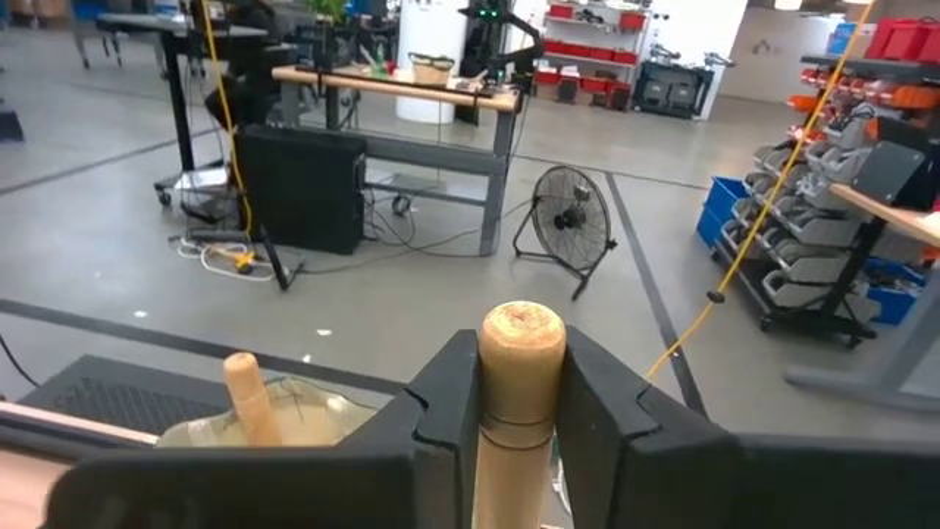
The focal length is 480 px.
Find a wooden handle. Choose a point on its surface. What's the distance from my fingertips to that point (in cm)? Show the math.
Where the fingertips would meet: at (512, 348), depth ≈ 10.9 cm
Wooden handle: at (243, 373), depth ≈ 23.9 cm
Ahead = object depth − fingertip depth = 23.9 − 10.9 = 13.0 cm
Right of the fingertips ≈ -12.3 cm
Down from the fingertips ≈ 3.5 cm
Straight-line distance = √(ahead² + right² + down²) = √(13.0² + (-12.3)² + 3.5²) = 18.2 cm
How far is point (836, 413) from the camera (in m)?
1.87
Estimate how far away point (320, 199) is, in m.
2.35
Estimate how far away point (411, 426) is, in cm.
6.2
